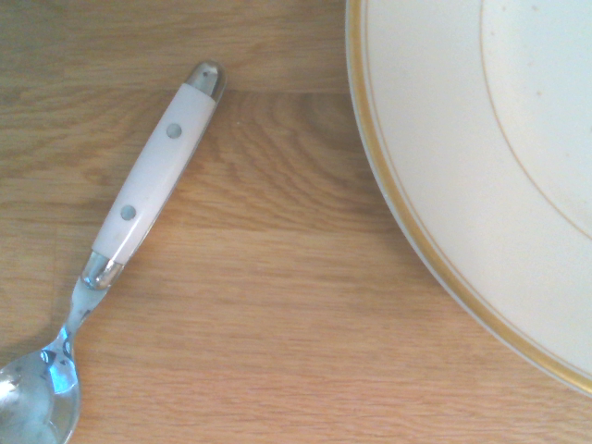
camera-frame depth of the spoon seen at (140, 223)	19 cm
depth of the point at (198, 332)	21 cm
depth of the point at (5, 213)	21 cm
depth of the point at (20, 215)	21 cm
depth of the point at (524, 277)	18 cm
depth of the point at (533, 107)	20 cm
